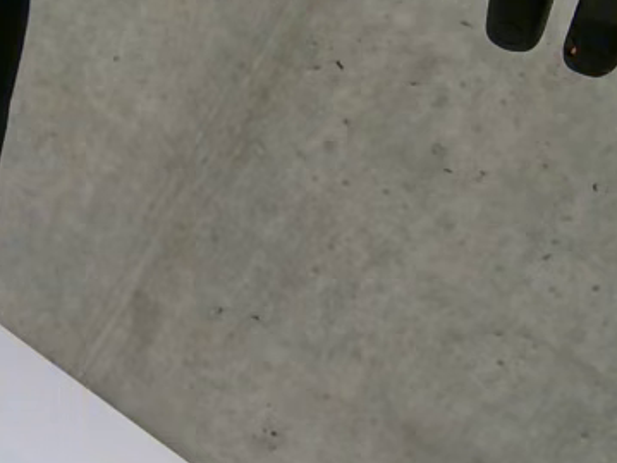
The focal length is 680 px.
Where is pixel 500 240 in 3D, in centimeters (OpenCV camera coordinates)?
(17.9, 0.8, 63.4)

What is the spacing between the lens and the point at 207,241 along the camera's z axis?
0.69 m

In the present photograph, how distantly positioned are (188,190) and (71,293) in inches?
6.86

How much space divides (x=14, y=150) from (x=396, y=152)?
1.366 ft

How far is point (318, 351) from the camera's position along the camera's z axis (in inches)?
26.40

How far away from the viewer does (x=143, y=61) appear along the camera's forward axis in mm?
708

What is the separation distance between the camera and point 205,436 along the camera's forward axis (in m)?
0.70

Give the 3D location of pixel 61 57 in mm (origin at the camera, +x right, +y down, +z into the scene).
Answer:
(-266, -187, 727)

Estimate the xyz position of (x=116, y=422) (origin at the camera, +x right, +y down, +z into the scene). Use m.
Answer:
(-0.198, 0.196, 0.688)

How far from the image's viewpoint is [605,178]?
614mm

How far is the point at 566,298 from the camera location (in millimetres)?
622

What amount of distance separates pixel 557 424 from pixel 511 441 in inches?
1.78

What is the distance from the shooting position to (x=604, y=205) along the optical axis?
615 millimetres

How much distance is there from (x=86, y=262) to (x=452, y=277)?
38.3 cm

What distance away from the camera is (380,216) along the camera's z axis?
0.66m

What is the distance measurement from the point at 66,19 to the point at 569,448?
2.188 ft

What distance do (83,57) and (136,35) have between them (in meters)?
0.07

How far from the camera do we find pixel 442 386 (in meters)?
0.65
